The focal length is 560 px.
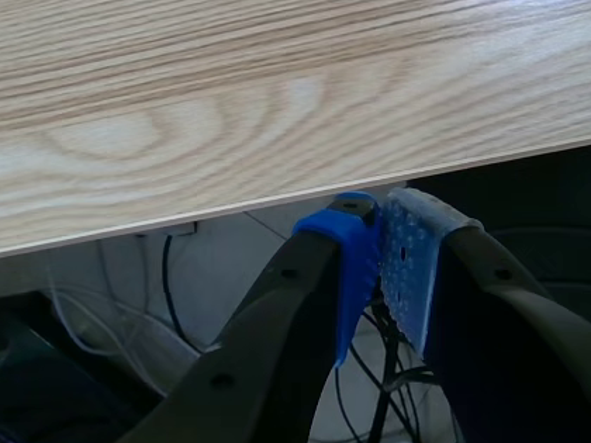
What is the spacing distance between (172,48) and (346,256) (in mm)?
100

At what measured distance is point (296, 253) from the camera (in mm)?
99

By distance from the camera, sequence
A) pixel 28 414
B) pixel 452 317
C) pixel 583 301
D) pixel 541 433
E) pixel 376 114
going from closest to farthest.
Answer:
pixel 541 433 < pixel 452 317 < pixel 376 114 < pixel 583 301 < pixel 28 414

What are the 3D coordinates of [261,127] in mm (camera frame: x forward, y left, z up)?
(165, 10, 28)

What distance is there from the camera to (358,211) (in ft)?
0.38

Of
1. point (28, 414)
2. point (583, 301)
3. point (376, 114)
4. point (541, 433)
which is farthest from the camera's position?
point (28, 414)

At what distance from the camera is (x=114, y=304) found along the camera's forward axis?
993 millimetres

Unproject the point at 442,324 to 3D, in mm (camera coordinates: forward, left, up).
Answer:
(102, -27, -19)

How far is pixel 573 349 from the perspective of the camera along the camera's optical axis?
0.07 m

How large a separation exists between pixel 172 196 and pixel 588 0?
135mm

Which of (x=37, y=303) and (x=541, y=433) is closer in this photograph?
(x=541, y=433)

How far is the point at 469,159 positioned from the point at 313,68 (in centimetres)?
5.3

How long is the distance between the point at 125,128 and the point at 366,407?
795mm

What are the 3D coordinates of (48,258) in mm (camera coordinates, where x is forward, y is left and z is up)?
(1018, 437, -64)

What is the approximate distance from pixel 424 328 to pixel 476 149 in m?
0.07

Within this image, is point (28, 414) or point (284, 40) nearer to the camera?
point (284, 40)

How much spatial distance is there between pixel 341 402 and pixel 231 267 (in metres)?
0.28

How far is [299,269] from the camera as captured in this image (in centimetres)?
9.3

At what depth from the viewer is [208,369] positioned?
0.07 m

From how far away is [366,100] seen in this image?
0.16 meters

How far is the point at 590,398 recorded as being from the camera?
0.202 ft

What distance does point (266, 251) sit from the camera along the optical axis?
946mm
